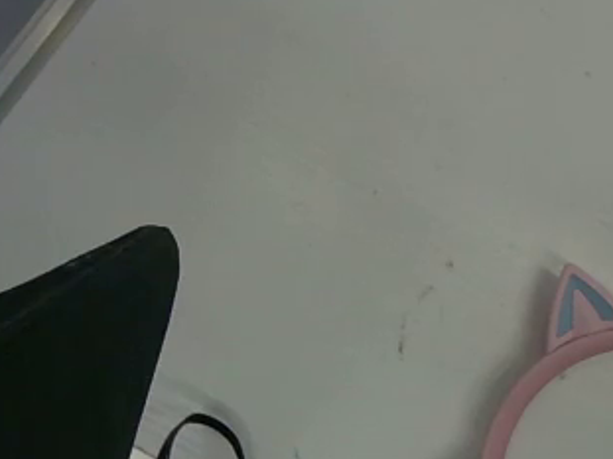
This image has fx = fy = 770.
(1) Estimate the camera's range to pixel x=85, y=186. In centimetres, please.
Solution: 45.9 centimetres
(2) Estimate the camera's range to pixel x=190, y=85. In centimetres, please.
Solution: 46.5 centimetres
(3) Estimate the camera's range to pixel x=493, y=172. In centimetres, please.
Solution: 45.1 centimetres
